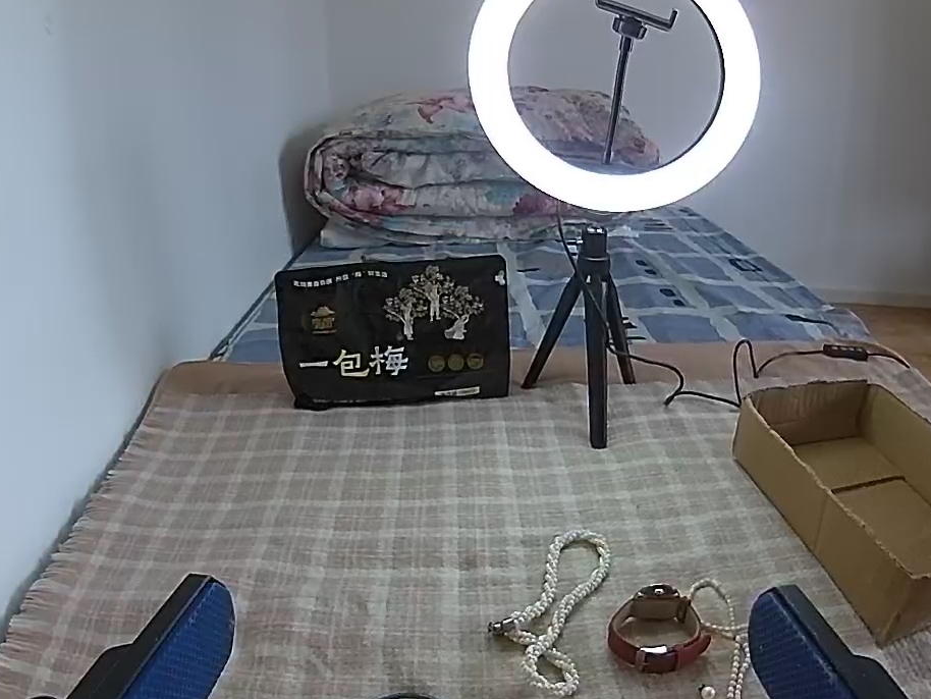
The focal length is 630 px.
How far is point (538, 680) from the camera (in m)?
0.34
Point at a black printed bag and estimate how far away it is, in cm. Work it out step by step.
Position in the image: (393, 345)
Opposite edges: (278, 340), (508, 323)
Apparent size = sqrt((508 - 278)^2 + (340 - 323)^2) = 231 px
Physical size: about 23.7 cm
Distance = focal length * physical size / apparent size = 630 * 23.7 / 231 = 64.6 cm
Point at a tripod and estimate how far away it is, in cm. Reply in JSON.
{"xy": [596, 341], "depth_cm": 58.7}
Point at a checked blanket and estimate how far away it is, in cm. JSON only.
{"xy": [299, 539], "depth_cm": 46.0}
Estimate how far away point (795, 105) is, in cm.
159.0
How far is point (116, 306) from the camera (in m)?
0.58
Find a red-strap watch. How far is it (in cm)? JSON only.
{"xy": [658, 641], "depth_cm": 37.0}
